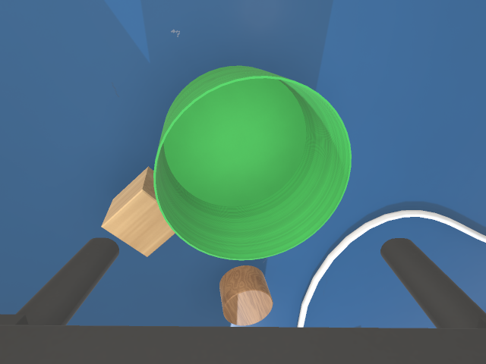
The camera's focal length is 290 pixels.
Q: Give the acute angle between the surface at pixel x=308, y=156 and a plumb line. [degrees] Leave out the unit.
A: 0
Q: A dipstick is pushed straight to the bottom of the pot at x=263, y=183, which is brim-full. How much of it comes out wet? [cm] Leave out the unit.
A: 6.2
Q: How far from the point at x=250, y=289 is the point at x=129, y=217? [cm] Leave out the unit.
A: 11.6
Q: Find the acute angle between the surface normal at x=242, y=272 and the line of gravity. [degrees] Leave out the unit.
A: 90
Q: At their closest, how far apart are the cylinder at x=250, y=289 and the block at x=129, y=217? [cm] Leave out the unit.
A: 8.1
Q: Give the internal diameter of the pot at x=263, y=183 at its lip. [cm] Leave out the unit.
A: 10.4
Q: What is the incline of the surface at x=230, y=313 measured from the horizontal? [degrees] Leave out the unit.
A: 0
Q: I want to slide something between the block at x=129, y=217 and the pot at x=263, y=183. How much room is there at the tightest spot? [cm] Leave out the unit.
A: 0.4
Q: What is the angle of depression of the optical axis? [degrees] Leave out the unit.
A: 62
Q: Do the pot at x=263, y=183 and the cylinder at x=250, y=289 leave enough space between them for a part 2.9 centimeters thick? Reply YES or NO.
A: YES
